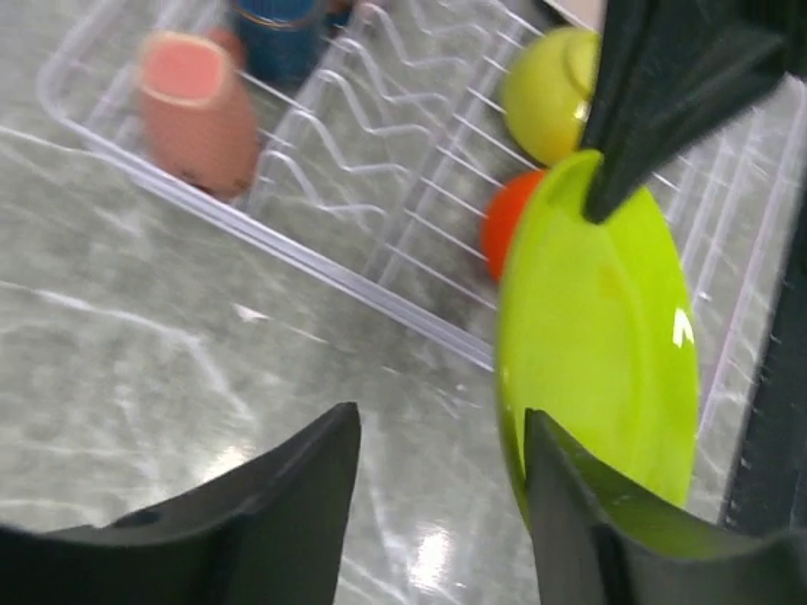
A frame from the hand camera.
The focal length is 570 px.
### Which way should I slide the crop box to centre the plate at [604, 322], right or left?
right

### Cropping away the upper part of the picture bit by bit, which of the navy cup at [284, 29] or the salmon cup at [197, 131] is the last to remain?
the salmon cup

### Turn the image upside down: which of the navy cup at [284, 29] or the salmon cup at [197, 131] would now appear higher?
the salmon cup

